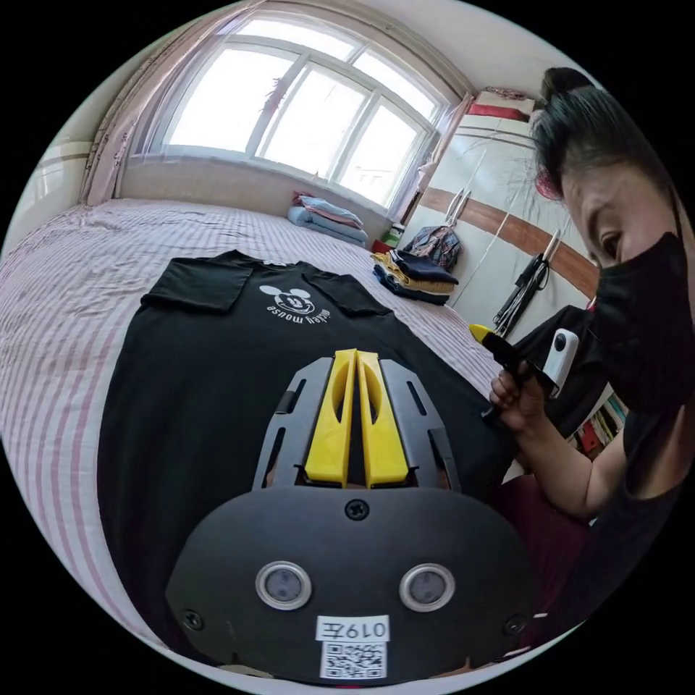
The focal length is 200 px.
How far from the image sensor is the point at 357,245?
54.77 inches

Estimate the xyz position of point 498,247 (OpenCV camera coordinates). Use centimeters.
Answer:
(104.6, -72.9, 109.7)

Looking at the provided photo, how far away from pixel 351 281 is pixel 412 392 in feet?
1.749

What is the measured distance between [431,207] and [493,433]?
195.1 cm

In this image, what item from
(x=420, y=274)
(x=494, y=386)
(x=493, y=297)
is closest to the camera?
(x=494, y=386)

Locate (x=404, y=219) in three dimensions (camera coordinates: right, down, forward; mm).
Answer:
(570, -1374, 1836)

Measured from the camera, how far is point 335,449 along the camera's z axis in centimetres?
6.9

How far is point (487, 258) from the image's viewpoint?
1.174 m

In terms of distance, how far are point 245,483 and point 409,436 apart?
13.7cm

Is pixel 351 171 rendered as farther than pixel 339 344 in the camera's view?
Yes

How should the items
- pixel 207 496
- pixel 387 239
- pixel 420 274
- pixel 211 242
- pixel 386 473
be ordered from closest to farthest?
1. pixel 386 473
2. pixel 207 496
3. pixel 211 242
4. pixel 420 274
5. pixel 387 239

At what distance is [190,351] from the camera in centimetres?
19.2

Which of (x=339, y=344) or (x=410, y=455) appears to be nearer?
(x=410, y=455)

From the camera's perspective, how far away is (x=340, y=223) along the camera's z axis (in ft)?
4.122

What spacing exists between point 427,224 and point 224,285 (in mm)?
1848

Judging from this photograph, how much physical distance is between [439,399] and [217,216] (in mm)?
1174

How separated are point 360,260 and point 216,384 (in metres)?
0.920

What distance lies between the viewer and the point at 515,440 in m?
0.275

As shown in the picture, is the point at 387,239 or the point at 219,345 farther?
the point at 387,239

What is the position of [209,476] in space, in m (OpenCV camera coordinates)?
(-0.108, 0.096, 0.116)

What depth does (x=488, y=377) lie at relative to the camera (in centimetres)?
46.4

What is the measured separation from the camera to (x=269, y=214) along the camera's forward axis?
1315 millimetres

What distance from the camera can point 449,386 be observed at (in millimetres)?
351
